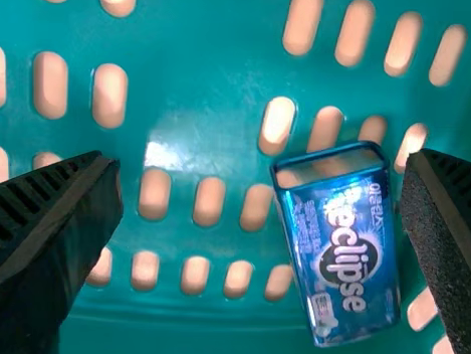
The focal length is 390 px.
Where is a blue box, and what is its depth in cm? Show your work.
Location: (332, 191)
Endpoints: (292, 256), (393, 232)
Span in the image = √((393 - 292)² + (256 - 232)²) = 104 px
Actual span ≈ 3.7 cm
Depth = focal length × actual span / span in the image = 390 × 3.7 / 104 = 13.9 cm
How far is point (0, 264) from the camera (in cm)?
7.3
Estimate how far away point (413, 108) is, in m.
0.14
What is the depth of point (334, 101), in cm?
14.0
